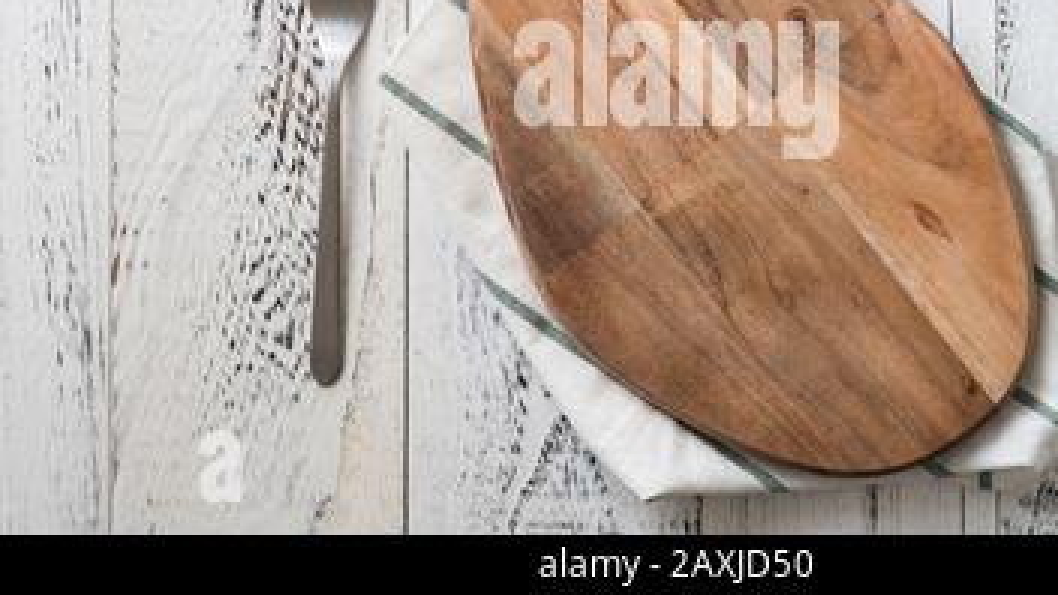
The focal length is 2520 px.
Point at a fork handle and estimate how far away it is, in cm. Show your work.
Pixel: (329, 250)
Opposite edges: (326, 386), (338, 76)
Apparent span = √((338 - 326)² + (386 - 76)²) = 310 px
Physical span ≈ 13.4 cm
Distance = focal length · physical span / apparent span = 2520 · 13.4 / 310 = 108.9 cm
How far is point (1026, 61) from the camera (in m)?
1.10
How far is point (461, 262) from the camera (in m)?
1.09
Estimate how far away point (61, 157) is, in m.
1.10
